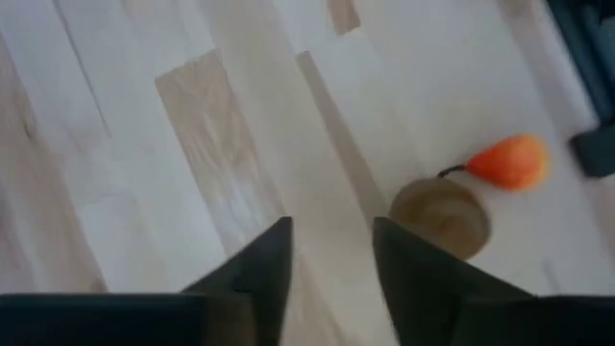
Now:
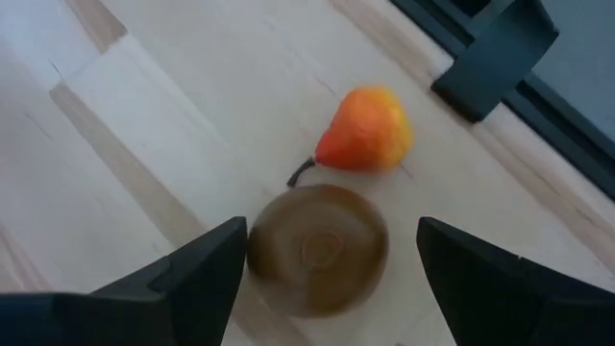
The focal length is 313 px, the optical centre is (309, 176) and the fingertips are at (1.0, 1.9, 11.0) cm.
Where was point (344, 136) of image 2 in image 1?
[495, 163]
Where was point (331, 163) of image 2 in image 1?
[474, 173]
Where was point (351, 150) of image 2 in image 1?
[494, 172]
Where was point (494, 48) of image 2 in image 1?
out of view
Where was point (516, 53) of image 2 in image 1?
out of view
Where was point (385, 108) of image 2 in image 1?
[537, 157]
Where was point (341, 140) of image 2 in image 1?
[491, 165]
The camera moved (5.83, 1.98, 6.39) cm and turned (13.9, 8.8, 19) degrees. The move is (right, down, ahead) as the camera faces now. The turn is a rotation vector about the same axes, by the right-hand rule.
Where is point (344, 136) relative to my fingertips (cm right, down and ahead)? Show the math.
Same point in image 1: (495, 163)
Lens distortion: small
With the camera's turn undone = (495, 163) rotated by (-13.9, -8.8, -19) degrees = (434, 188)
Parallax in x = 434 - 344 = 90 px
Pixels from centre = 434 - 309 = 125 px
Depth = (focal length * move right - pixels from centre * move ahead) / parallax = (313 * 5.83 - 125 * 6.39) / 90 = (1824.79 - 798.75) / 90 = 1026.04 / 90 = 11.4 cm
Right of the camera = (x - centre x) * depth / focal length = (344 - 309) * 11.4 / 313 = 1.3 cm
Down from the camera = (y - centre y) * depth / focal length = (136 - 176) * 11.4 / 313 = -1.5 cm
From the fingertips = (right, down, depth) - fingertips = (1.3, -1.5, 11.4) - (1.0, 1.9, 11.0) = (0.3, -3.4, 0.4) cm
Would the fingertips close on that exact spot? no
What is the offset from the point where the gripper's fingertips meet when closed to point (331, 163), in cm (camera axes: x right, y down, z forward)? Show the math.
Same point in image 1: (474, 173)
Lens distortion: small
With the camera's turn undone = (474, 173) rotated by (-13.9, -8.8, -19) degrees = (421, 203)
Parallax in x = 421 - 331 = 90 px
Pixels from centre = 421 - 309 = 112 px
Depth = (focal length * move right - pixels from centre * move ahead) / parallax = (313 * 5.83 - 112 * 6.39) / 90 = (1824.79 - 715.68) / 90 = 1109.11 / 90 = 12.3 cm
Right of the camera = (x - centre x) * depth / focal length = (331 - 309) * 12.3 / 313 = 0.9 cm
Down from the camera = (y - centre y) * depth / focal length = (163 - 176) * 12.3 / 313 = -0.5 cm
From the fingertips = (right, down, depth) - fingertips = (0.9, -0.5, 12.3) - (1.0, 1.9, 11.0) = (-0.1, -2.4, 1.3) cm
Would the fingertips close on that exact spot? no
